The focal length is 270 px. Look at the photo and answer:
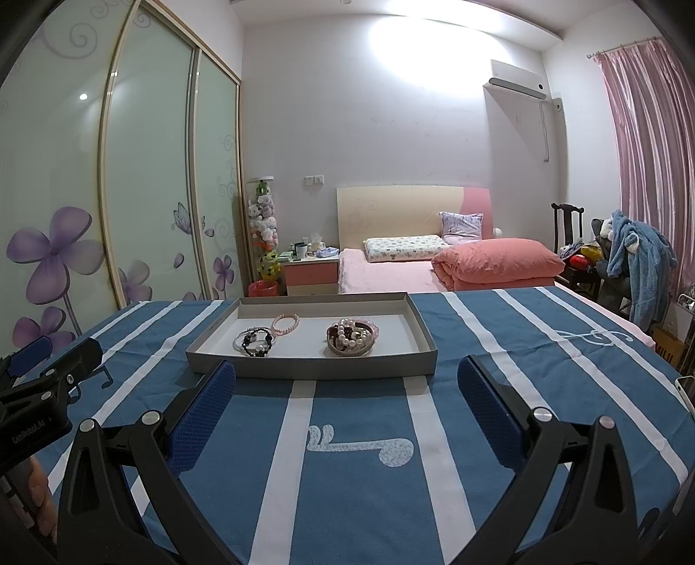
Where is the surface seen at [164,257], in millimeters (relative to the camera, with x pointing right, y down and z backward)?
(-986, -129, -1199)

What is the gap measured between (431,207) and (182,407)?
2438 mm

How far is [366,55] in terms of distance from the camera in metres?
1.878

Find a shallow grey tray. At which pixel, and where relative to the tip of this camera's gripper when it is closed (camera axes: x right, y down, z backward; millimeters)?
(313,368), offset (-40, 63, -168)

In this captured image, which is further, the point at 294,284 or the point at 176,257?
the point at 294,284

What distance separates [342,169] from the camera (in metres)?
2.229

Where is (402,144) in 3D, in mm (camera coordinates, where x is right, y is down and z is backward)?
(491, -1232, -2159)

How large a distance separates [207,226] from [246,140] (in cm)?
104.2

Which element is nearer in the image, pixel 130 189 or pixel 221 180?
pixel 130 189

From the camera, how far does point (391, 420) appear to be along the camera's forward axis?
23.7 centimetres

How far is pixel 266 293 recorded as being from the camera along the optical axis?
208.1cm

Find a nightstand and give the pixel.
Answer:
[311,272]

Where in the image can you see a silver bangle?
(256, 342)

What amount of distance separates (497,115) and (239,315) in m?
2.923

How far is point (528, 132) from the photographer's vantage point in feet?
6.777

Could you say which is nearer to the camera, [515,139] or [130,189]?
[130,189]

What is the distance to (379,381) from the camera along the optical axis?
298mm

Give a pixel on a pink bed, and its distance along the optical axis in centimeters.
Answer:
[435,270], 165.1 centimeters

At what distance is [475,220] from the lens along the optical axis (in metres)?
2.199

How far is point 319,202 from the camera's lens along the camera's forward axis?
2.308 m

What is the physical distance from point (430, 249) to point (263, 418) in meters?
1.868

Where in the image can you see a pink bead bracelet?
[286,324]
